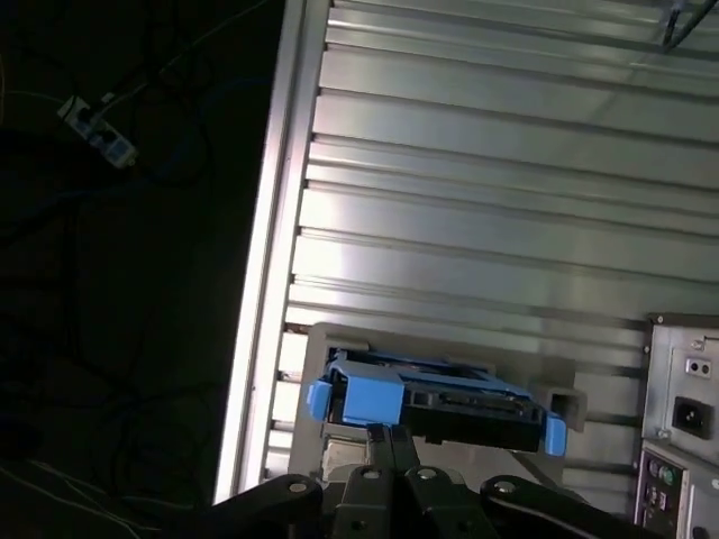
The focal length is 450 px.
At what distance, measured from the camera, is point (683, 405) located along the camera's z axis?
0.330m

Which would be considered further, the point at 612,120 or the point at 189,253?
the point at 189,253

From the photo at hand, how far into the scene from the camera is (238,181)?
3.967ft

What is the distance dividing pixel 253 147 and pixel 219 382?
2.106ft

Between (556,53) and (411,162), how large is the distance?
0.159 meters

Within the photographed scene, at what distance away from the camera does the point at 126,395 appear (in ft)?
3.859

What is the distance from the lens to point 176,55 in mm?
1226

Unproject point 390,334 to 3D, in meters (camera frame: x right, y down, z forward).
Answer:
(0.025, 0.048, 0.362)

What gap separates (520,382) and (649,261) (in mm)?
152

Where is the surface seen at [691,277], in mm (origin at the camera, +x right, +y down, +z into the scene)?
(280, 2, 371)

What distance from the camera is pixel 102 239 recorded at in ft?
3.894

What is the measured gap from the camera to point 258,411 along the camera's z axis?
0.359 meters

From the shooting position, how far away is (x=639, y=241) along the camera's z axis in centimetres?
37.2

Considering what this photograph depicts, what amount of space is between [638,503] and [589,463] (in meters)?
0.042

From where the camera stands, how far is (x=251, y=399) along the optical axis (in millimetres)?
362

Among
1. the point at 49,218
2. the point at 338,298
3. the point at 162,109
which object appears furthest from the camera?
the point at 162,109

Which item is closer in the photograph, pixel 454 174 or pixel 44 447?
pixel 454 174

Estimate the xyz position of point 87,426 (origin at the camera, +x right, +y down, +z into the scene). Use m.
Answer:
(-0.727, 0.402, 1.173)

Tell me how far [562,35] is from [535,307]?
9.29 inches

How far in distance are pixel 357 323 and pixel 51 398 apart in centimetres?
118.6

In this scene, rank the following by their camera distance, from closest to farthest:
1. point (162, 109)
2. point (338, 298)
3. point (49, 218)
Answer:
1. point (338, 298)
2. point (49, 218)
3. point (162, 109)

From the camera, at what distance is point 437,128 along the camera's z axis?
374mm
